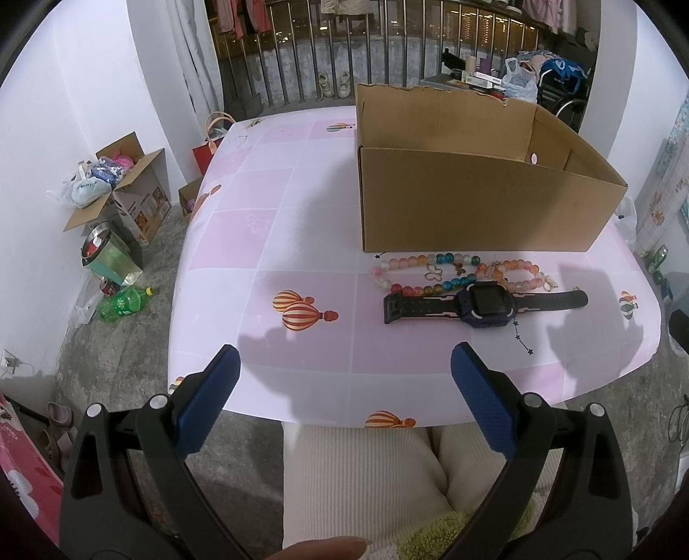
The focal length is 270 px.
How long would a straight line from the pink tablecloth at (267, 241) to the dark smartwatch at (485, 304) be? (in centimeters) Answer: ~22.3 cm
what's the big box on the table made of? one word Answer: Cardboard
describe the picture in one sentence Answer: Two dark gripper arms reach toward a table with a pale pink balloon-print cloth, holding an open box, beaded bracelets and a smartwatch, with a railing and household clutter behind.
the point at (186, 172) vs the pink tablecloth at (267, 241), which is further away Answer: The point at (186, 172)
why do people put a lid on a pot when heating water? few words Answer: To trap heat so it boils faster
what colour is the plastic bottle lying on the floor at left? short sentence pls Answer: The bottle is green.
